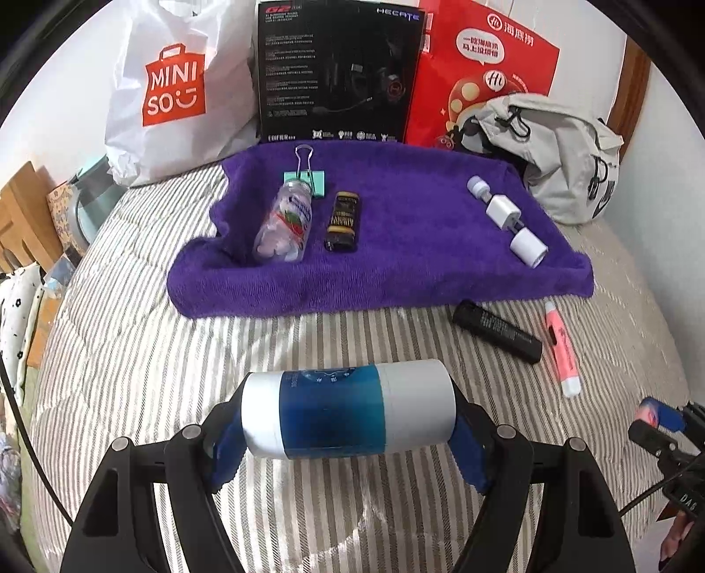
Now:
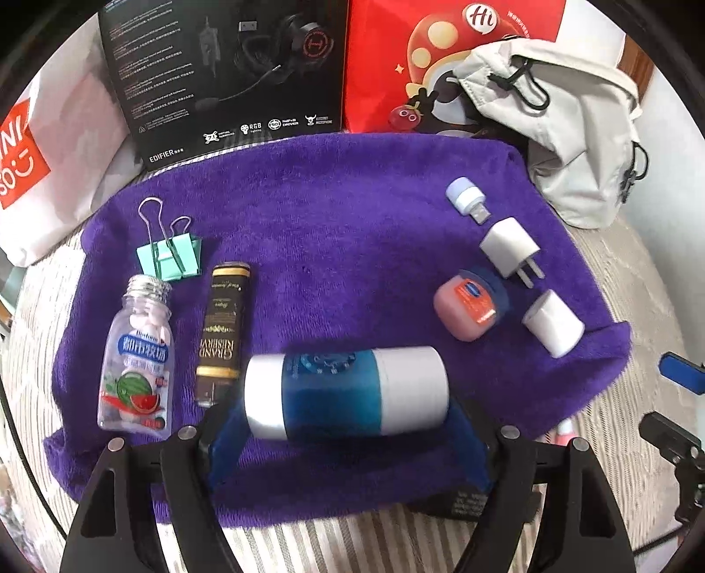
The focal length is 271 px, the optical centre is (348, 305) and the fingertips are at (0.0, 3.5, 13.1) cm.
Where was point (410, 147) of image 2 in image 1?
[446, 158]
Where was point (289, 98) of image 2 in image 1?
[372, 120]
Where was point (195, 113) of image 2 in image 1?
[311, 114]
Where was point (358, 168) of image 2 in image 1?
[416, 166]
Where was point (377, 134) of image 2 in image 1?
[429, 149]
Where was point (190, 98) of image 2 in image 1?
[311, 103]
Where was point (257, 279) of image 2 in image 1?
[361, 203]
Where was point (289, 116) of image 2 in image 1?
[371, 131]
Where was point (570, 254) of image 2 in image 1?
[545, 220]
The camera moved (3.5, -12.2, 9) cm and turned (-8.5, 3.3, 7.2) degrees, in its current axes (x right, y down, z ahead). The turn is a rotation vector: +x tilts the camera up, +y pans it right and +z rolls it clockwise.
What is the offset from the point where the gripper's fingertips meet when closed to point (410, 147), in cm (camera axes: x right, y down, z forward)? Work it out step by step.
In image 1: (446, 158)
Lens distortion: too large to triangulate
Depth ≈ 17.5 cm
Right of the camera ≈ 4.6 cm
Down from the camera ≈ -11.9 cm
Offset = (right, down, depth) - fingertips = (4.6, -11.9, 17.5) - (0.0, 3.5, 13.1) = (4.6, -15.4, 4.4) cm
Between the fingers? no
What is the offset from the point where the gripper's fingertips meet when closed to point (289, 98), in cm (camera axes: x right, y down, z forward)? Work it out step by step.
In image 1: (372, 120)
Lens distortion: too large to triangulate
Depth ≈ 18.6 cm
Right of the camera ≈ -5.3 cm
Down from the camera ≈ -18.6 cm
Offset = (right, down, depth) - fingertips = (-5.3, -18.6, 18.6) - (0.0, 3.5, 13.1) = (-5.3, -22.1, 5.5) cm
Between the fingers? no
